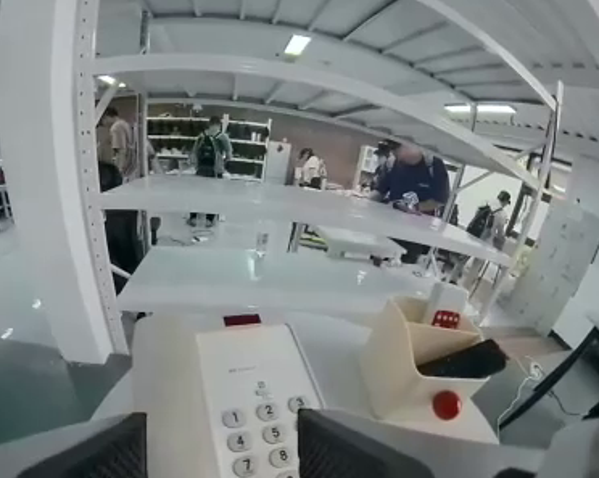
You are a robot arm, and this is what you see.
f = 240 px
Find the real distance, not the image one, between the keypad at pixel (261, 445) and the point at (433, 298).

About 25.5cm.

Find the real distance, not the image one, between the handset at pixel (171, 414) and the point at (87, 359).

About 107.0cm.

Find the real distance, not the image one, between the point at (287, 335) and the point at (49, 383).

About 115.1cm.

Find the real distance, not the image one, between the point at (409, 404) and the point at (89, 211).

About 96.1cm.

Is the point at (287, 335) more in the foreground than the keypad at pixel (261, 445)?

No.

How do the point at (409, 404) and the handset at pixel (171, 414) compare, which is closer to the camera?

The handset at pixel (171, 414).

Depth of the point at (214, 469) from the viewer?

About 11.1cm.

